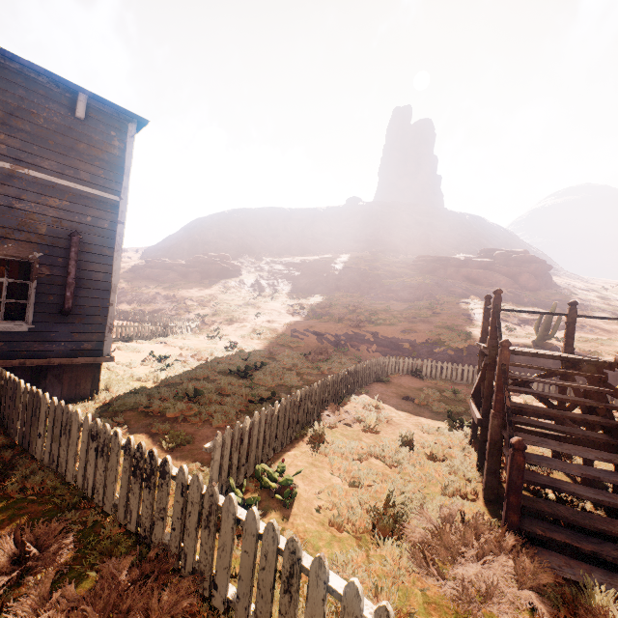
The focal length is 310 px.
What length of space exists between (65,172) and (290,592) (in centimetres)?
882

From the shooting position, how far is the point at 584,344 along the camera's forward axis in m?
20.0

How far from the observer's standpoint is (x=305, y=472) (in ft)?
17.4

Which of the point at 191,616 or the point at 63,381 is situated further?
the point at 63,381

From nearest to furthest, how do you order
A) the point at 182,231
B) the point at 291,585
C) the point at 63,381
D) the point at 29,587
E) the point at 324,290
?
1. the point at 291,585
2. the point at 29,587
3. the point at 63,381
4. the point at 324,290
5. the point at 182,231

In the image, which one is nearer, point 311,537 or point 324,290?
point 311,537

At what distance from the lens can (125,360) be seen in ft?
44.4

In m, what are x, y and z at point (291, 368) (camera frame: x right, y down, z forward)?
(-0.84, 2.78, 14.48)

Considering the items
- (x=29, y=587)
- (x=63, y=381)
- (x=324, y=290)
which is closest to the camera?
(x=29, y=587)

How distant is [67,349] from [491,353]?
9348 mm

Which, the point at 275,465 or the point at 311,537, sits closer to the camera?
the point at 311,537

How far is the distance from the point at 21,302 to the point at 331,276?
134ft

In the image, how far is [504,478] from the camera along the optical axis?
5887 millimetres

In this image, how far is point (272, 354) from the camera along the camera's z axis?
56.7 feet

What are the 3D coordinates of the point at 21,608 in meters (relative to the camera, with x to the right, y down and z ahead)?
(-2.26, 2.36, 2.44)

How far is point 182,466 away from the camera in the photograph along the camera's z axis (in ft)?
10.5

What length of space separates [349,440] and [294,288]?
38723 millimetres

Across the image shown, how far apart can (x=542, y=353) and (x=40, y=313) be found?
410 inches

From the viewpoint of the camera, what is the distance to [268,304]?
35.2 metres

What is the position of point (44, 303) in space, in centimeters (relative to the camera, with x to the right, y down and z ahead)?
(-591, -12, 691)

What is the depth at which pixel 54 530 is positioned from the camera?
3295 mm

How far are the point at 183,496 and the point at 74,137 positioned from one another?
320 inches

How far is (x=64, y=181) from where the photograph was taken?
275 inches
